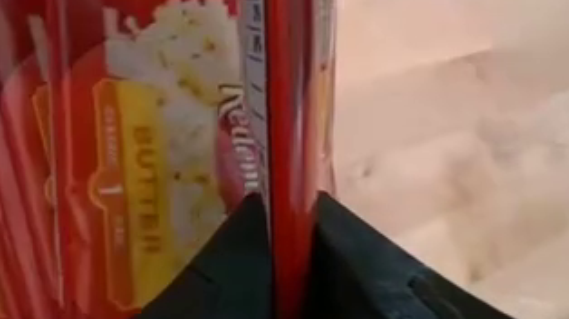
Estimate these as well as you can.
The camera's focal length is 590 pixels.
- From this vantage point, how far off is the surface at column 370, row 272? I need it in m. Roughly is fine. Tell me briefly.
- From the lens, the surface at column 370, row 272 is about 0.07 m away.
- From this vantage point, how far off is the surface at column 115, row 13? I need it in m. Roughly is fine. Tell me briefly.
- From the lens, the surface at column 115, row 13 is about 0.18 m away.
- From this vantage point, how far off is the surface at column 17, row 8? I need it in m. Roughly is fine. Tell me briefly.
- From the lens, the surface at column 17, row 8 is about 0.18 m away.
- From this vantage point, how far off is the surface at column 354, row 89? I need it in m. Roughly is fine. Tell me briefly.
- From the lens, the surface at column 354, row 89 is about 0.36 m away.
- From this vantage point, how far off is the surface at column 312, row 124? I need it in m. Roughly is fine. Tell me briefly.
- From the lens, the surface at column 312, row 124 is about 0.08 m away.
